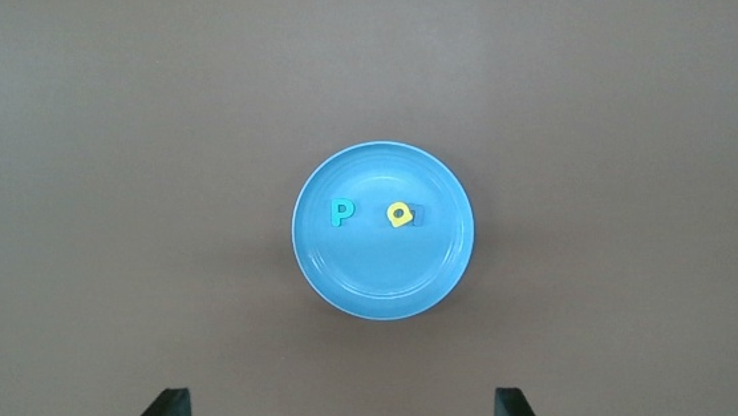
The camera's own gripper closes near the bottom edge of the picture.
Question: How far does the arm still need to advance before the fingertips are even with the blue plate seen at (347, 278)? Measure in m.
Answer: approx. 0.413 meters

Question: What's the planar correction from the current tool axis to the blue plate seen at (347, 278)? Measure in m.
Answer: 0.024 meters left / 0.057 meters down

